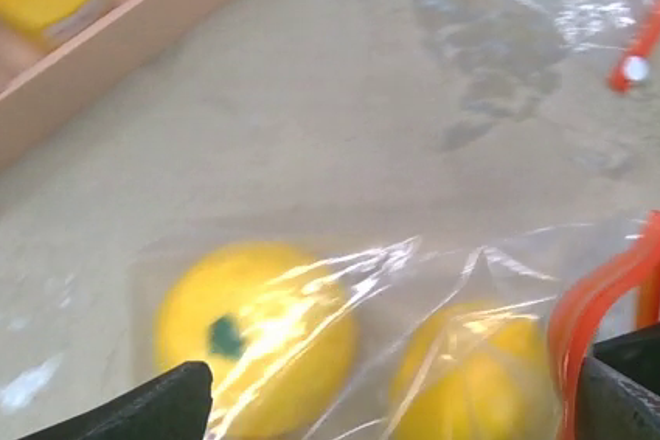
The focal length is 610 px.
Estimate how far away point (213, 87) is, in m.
0.314
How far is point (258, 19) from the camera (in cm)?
33.0
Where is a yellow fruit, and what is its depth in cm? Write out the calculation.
Position in the image: (255, 311)
Edges: (193, 265), (326, 405)
Span in pixels = sqrt((326 - 193)^2 + (405 - 265)^2) = 193 px
Actual span ≈ 8.2 cm
Depth = focal length * actual span / span in pixels = 610 * 8.2 / 193 = 25.9 cm
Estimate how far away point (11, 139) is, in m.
0.266
